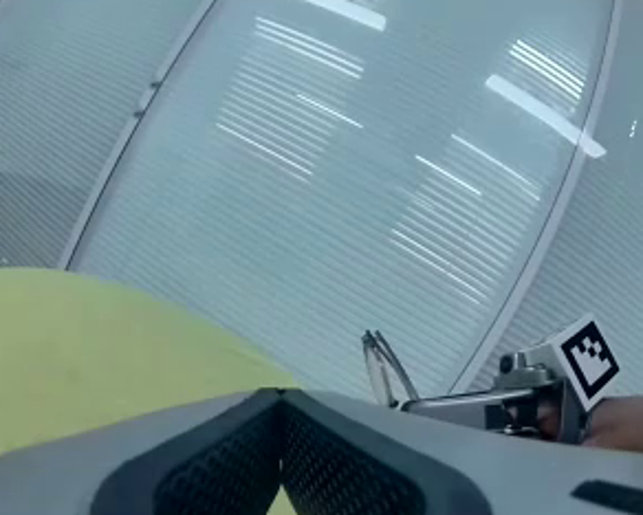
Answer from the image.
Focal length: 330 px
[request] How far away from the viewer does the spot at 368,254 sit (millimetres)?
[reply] 800
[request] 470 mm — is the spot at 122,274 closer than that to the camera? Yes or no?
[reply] No
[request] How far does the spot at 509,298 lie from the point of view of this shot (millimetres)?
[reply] 782
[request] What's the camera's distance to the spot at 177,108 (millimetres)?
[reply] 786
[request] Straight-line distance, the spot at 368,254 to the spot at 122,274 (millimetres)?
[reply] 666
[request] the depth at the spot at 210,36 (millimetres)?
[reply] 771
